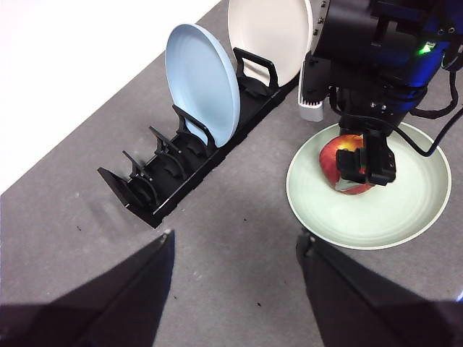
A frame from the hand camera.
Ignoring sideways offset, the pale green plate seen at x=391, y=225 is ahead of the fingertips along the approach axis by 25 cm.
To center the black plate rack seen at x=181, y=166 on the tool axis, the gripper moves 9 cm to the left and 11 cm down.
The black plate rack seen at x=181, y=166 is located 44 cm from the end effector's fingertips.
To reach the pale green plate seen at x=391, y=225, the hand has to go right.
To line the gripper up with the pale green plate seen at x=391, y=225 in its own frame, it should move 19 cm to the right and 13 cm down.
